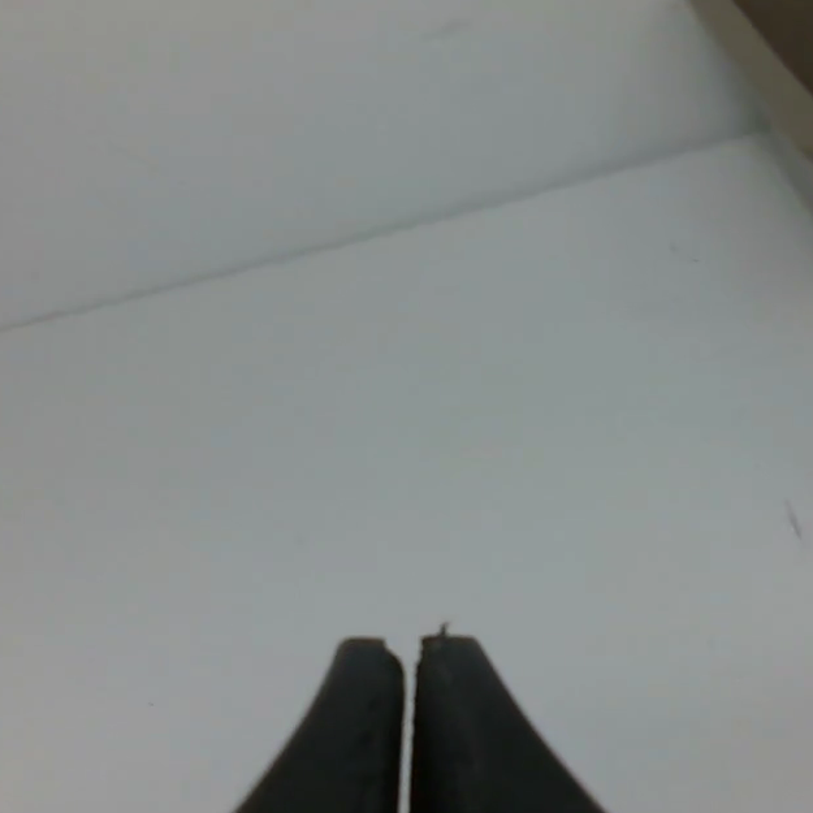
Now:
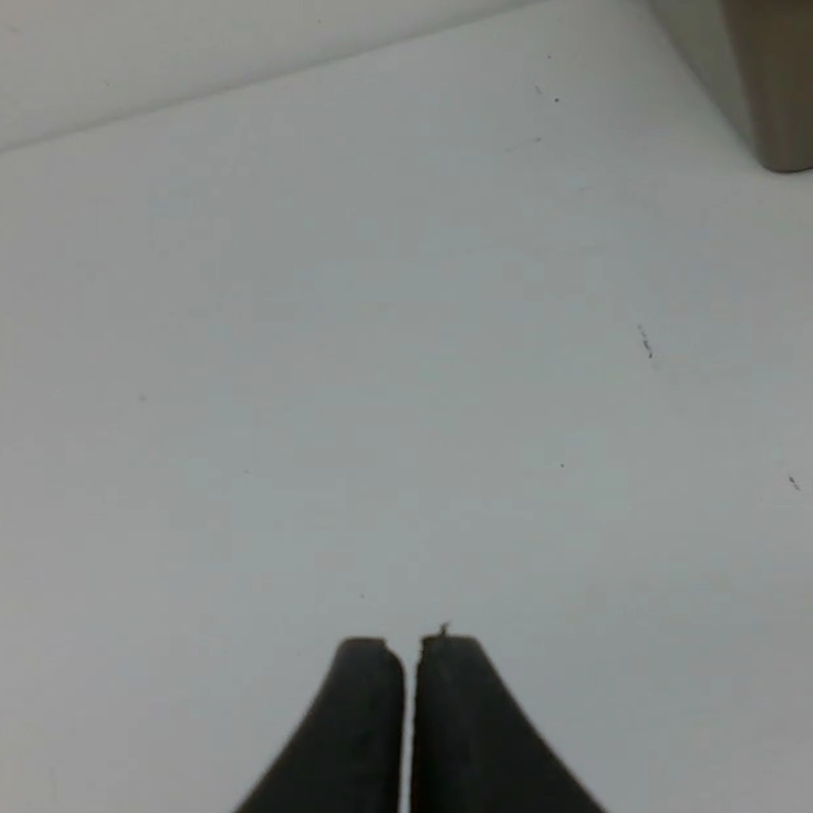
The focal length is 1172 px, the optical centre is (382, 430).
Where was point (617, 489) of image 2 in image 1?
[757, 665]
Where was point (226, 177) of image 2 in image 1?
[373, 324]
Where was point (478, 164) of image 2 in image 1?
[617, 322]
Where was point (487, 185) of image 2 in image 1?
[626, 343]
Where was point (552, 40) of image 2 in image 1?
[691, 200]
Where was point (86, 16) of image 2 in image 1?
[250, 171]
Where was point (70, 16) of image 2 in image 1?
[236, 171]
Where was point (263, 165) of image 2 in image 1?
[408, 314]
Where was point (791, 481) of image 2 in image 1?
out of view
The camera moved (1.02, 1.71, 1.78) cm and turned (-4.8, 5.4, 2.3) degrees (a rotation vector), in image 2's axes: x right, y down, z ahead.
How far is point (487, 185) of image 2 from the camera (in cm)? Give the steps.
Match in image 1: (626, 343)
Lens distortion: small
Corrected for the turn = (626, 343) rotated by (4.8, -5.4, -2.3) degrees = (509, 238)
Shift in y = 238 - 185 = 53 px
Pixels from centre = 238 - 430 = -192 px
Depth = (focal length * move down - pixels from centre * move ahead) / shift = (1172 * 1.71 - (-192) * 1.78) / 53 = (2004.12 - (-341.76)) / 53 = 2345.88 / 53 = 44.3 cm
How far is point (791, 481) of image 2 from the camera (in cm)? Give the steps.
Match in image 1: out of view, so can't triangulate
Depth by eye ≈ 30.8 cm
